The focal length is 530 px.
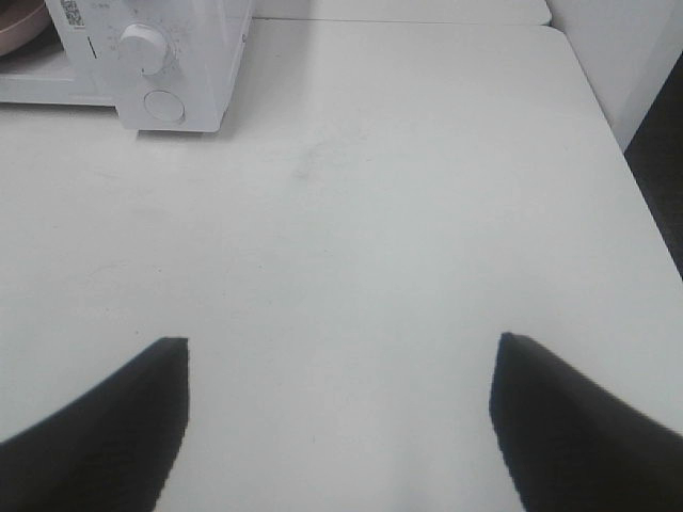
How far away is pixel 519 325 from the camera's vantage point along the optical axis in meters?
0.395

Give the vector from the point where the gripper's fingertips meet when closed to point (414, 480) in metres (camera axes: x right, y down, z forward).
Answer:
(0.043, 0.115, 0.202)

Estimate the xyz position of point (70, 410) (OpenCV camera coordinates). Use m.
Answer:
(-0.043, 0.028, 0.086)

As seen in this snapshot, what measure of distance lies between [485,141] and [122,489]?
0.503m

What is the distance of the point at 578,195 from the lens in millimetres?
488

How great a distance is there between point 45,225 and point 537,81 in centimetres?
52.2

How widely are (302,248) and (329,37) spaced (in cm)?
33.3

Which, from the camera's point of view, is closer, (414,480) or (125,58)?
(414,480)

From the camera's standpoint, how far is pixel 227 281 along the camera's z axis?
0.417 metres

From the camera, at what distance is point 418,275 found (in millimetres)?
424

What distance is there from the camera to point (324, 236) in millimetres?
448

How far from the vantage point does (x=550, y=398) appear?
0.308ft

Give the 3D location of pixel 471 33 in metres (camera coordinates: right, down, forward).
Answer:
(0.162, -0.254, 0.673)

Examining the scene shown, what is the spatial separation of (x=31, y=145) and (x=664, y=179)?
0.629m

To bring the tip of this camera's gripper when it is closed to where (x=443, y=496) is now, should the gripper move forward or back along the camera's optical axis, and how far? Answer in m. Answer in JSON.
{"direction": "forward", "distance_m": 0.196}

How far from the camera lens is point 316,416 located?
34.7cm

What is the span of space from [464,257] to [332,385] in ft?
0.509

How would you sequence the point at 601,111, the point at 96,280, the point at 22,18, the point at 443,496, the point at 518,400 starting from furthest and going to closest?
the point at 601,111, the point at 22,18, the point at 96,280, the point at 443,496, the point at 518,400

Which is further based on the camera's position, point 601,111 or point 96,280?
point 601,111

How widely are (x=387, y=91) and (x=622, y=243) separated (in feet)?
0.931

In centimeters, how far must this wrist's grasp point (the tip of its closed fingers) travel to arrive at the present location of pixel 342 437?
23.8

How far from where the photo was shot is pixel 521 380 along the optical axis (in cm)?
10.6

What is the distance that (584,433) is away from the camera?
8.3cm

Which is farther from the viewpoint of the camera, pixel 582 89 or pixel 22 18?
pixel 582 89

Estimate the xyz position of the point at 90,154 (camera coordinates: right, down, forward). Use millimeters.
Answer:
(-239, -78, 510)

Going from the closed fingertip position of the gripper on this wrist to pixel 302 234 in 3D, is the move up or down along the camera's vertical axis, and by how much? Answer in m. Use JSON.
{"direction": "up", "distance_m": 0.033}

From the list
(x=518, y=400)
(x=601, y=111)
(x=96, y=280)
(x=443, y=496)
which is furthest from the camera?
(x=601, y=111)
